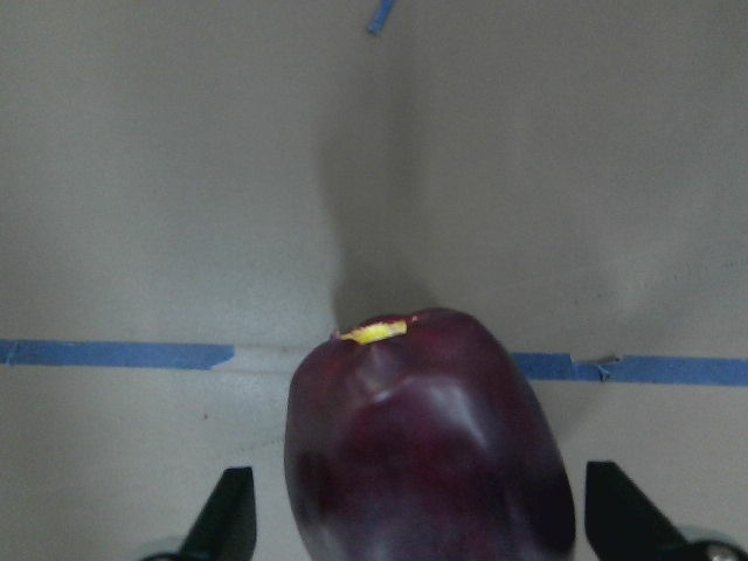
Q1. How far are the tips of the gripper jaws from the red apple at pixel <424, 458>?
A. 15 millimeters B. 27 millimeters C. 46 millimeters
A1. C.

